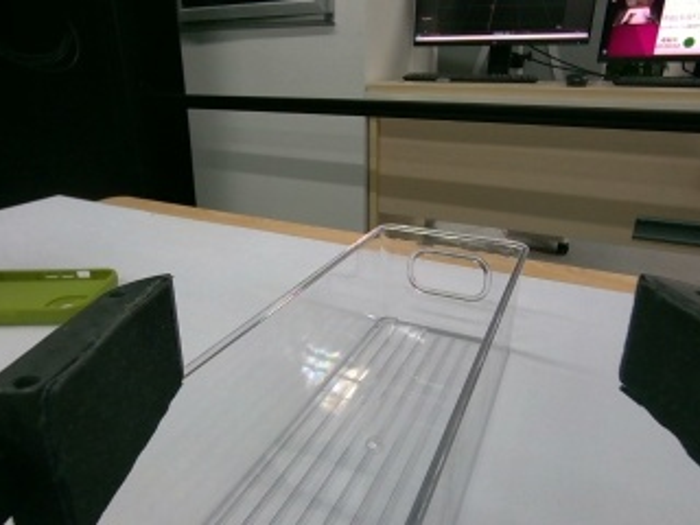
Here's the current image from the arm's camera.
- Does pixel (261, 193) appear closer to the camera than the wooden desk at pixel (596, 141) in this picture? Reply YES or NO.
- NO
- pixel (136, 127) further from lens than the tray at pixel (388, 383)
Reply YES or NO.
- YES
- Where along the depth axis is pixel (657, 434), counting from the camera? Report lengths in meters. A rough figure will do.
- 0.24 m
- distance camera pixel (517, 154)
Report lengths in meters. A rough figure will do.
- 1.38 m
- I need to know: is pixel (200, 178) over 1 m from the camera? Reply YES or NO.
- YES
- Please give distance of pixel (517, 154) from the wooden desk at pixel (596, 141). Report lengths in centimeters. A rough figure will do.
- 21 cm
